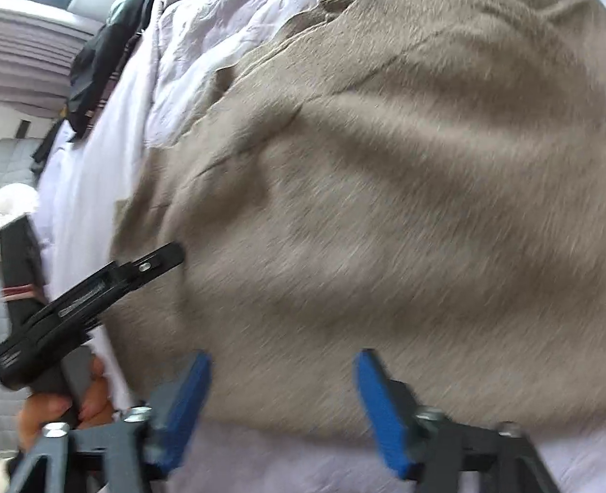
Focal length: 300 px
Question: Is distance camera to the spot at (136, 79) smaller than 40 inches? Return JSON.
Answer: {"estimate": true}

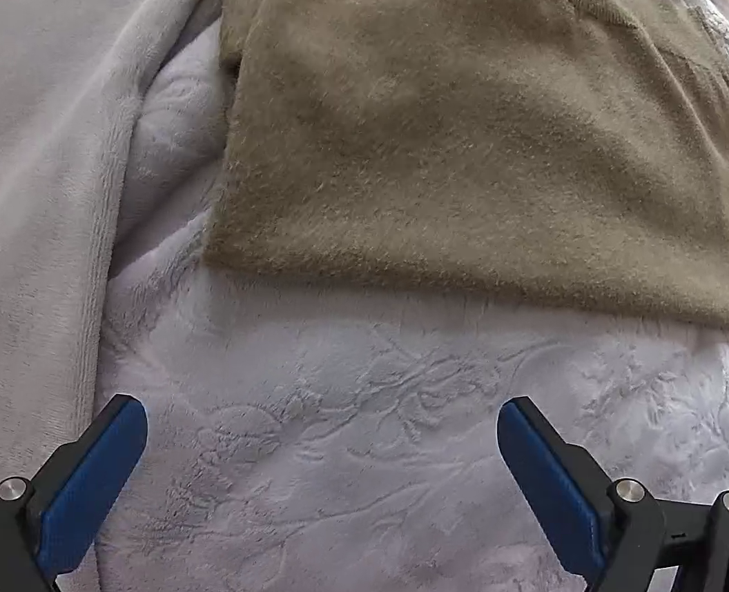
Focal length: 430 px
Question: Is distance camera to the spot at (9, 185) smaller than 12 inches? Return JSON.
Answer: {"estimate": true}

